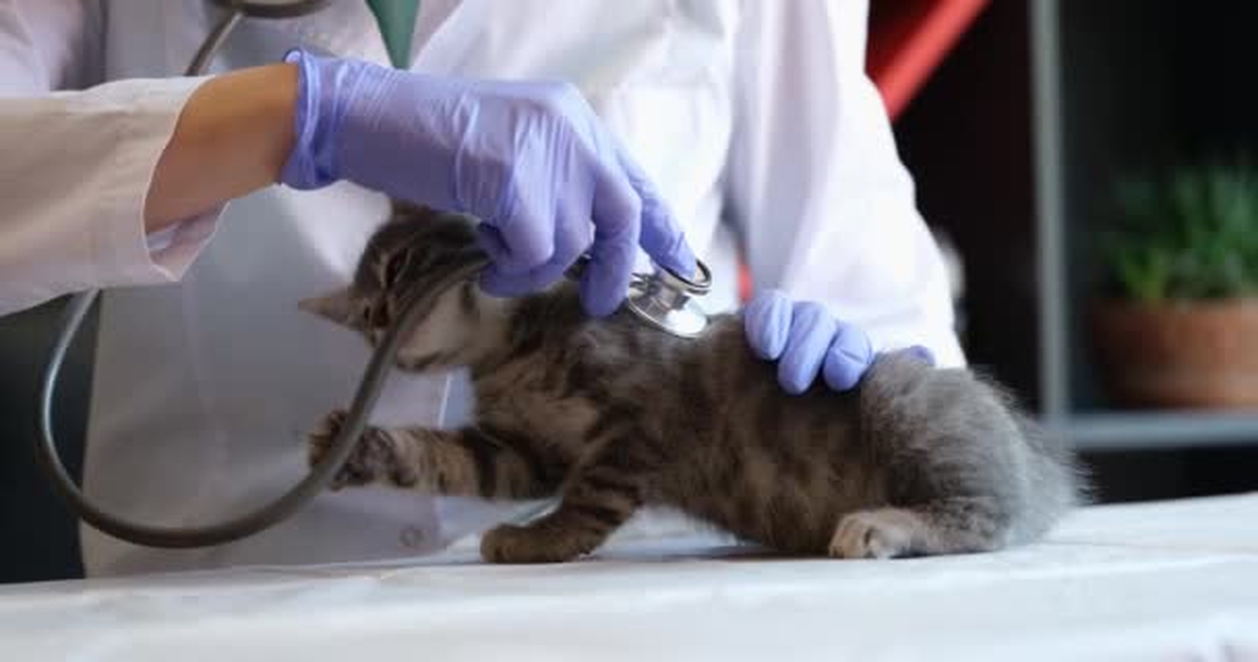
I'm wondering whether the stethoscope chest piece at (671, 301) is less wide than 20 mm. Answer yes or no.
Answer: no
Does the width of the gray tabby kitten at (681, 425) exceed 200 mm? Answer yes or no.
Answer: no
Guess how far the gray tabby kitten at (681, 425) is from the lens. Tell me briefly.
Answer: About 1162 mm.
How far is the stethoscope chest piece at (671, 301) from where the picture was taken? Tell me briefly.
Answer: That's 1105 mm.
